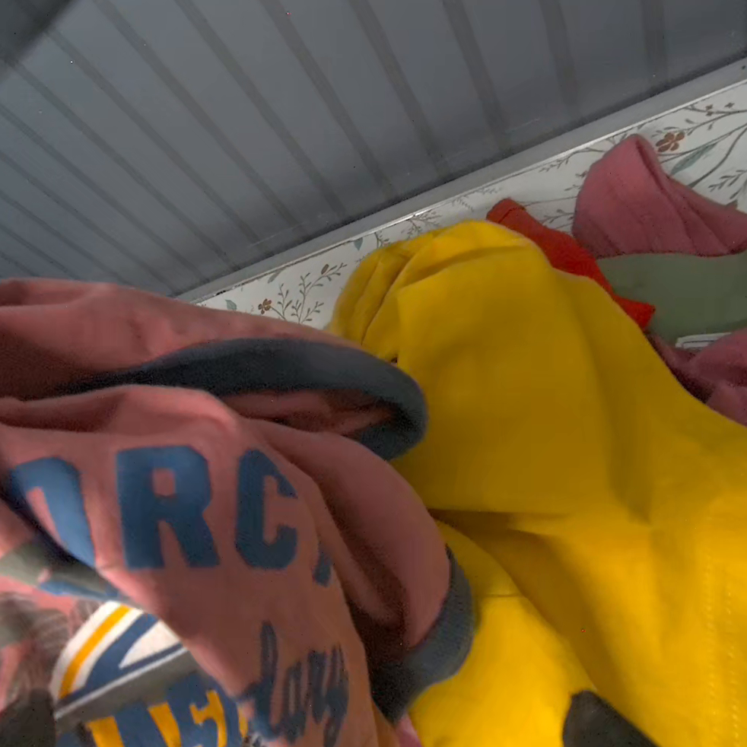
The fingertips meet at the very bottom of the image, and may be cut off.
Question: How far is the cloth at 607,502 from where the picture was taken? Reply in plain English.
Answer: The camera is 0.193 meters from the cloth at 607,502.

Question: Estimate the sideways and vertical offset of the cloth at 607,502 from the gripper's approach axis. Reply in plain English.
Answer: The in-plane displacement from the gripper axis to the cloth at 607,502 amounts to 0.114 meters to the right and 0.023 meters down.

